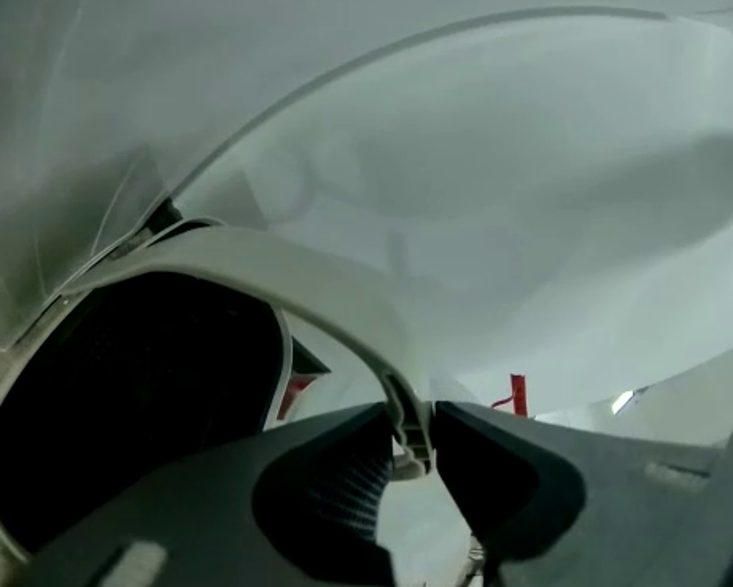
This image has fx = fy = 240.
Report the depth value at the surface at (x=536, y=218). About 22.2 centimetres
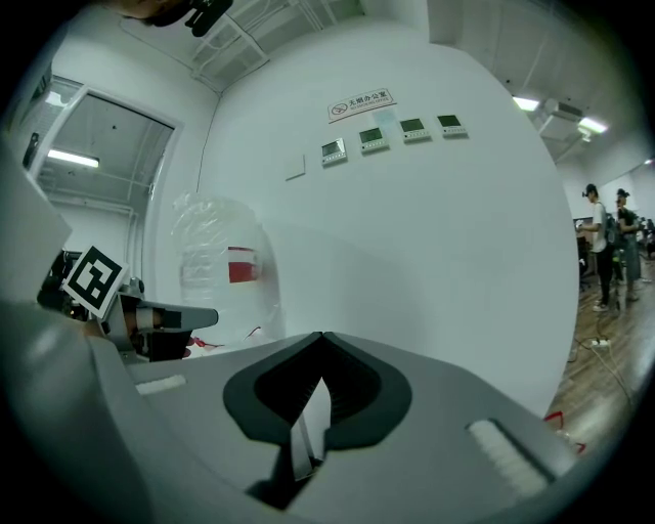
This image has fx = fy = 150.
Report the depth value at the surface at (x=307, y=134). About 48.5 centimetres
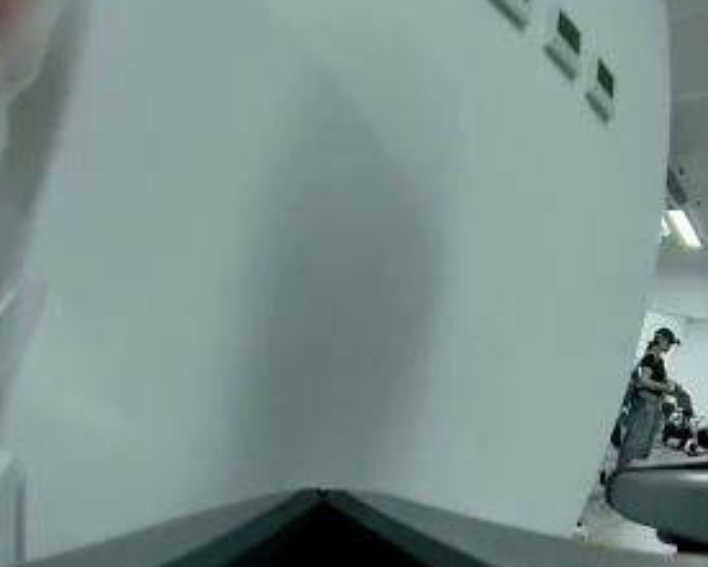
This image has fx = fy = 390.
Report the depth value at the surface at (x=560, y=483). About 59.9 centimetres
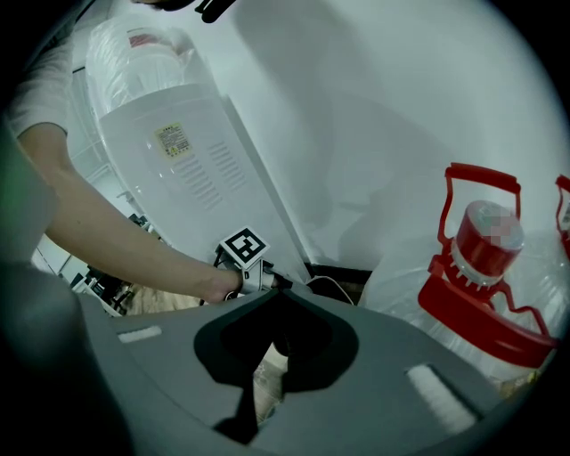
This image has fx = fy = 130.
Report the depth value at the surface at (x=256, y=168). About 33.4 centimetres
